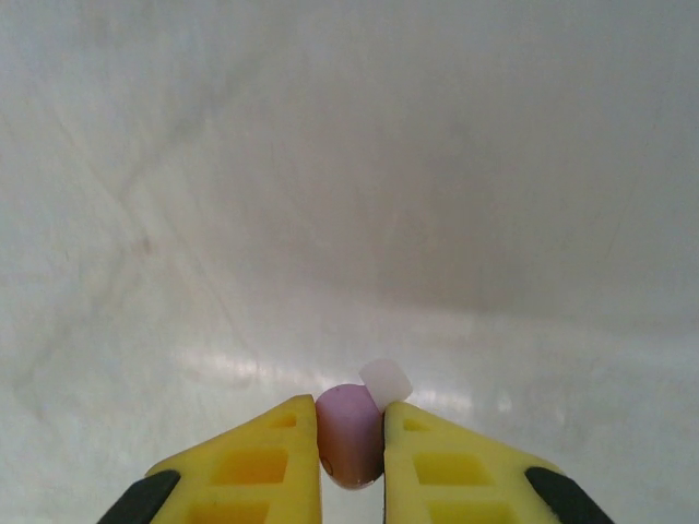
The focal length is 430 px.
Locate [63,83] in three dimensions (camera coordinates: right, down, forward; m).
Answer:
(-0.085, -0.054, 0.128)

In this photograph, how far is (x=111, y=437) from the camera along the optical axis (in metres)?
0.160

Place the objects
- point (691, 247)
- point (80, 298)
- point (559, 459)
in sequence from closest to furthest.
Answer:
1. point (691, 247)
2. point (559, 459)
3. point (80, 298)

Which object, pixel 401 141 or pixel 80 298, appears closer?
pixel 401 141

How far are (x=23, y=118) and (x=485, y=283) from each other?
15.0 centimetres

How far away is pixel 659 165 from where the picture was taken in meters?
0.103

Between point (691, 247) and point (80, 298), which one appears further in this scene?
point (80, 298)

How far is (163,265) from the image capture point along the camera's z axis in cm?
13.7

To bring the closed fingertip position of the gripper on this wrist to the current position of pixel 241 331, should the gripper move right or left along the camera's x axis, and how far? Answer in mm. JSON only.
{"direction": "left", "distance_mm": 34}

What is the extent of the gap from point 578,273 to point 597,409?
0.041 meters

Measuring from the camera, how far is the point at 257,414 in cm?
14.4

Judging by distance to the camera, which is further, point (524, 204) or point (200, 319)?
point (200, 319)

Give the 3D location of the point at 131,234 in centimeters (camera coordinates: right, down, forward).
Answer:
(-6.8, -0.9, 13.6)

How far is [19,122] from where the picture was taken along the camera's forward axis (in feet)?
0.442

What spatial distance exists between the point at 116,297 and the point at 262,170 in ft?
0.225

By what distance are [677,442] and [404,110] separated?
118 millimetres

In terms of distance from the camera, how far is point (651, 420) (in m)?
0.118

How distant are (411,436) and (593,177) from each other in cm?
7.9

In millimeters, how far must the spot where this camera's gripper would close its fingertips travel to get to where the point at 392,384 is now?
38

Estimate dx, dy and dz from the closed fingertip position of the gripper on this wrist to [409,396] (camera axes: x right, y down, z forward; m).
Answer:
(0.018, 0.005, 0.036)

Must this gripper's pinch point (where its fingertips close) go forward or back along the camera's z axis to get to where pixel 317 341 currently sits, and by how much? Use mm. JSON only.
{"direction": "forward", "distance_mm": 40}

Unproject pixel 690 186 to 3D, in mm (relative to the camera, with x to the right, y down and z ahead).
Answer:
(83, -19, 102)

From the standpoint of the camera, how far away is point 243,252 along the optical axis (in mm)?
130

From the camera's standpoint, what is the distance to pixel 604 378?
0.118m

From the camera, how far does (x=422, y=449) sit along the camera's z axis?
69 mm

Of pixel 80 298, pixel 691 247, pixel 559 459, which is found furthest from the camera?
pixel 80 298
